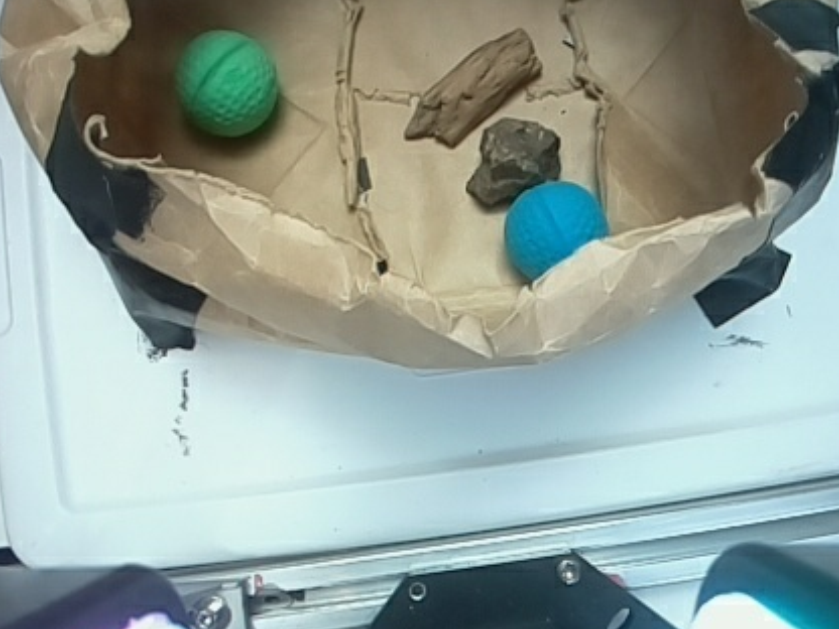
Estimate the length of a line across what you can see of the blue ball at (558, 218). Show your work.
True size ≈ 3.9 cm
Edge pixels: (507, 251), (594, 196)
Size in the image = √((594 - 507)² + (251 - 196)²) = 103 px
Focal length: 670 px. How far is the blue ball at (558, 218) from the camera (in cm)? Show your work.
Depth = focal length × true size / size in the image = 670 × 3.9 / 103 = 25.4 cm
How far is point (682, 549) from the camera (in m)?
0.276
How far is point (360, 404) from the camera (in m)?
0.281
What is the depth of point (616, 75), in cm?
28.7
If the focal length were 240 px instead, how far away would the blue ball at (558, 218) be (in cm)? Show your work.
Depth = focal length × true size / size in the image = 240 × 3.9 / 103 = 9.1 cm
